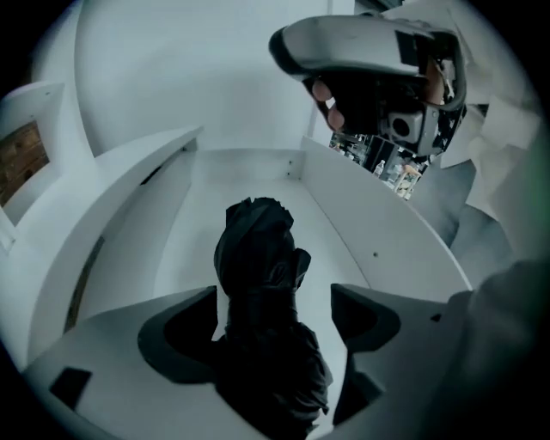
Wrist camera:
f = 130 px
Query: Figure out whether the point seen at 196,206 or the spot at 267,123 is nearer the camera. Format: JSON
Result: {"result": "point seen at 196,206"}
Query: Would the spot at 331,220 be more than 60 centimeters from the camera in this shot? Format: JSON
Result: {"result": false}
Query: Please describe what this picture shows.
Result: A wide-angle view shows a bundled black object between two gripper jaws over a white, open-topped compartment, with a hand and a grey and black device at the upper right.
Query: Give me the range from the camera to the spot at 223,134. Report lengths in cm. Format: JSON
Result: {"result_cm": 39.6}
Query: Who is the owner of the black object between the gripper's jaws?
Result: The photo cannot show its owner.
